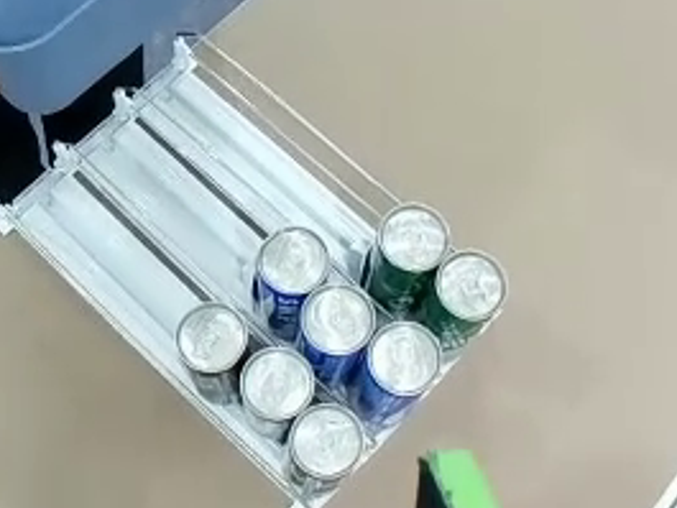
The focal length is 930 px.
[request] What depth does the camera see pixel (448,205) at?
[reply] About 822 mm.
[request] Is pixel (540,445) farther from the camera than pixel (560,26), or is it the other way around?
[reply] Pixel (560,26).
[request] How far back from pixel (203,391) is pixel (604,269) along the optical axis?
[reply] It's 111 mm deeper.
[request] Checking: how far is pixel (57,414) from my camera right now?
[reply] Somewhere near 731 mm.
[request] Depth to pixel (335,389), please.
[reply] Maybe 731 mm.
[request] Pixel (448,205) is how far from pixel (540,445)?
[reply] It comes to 226 mm.
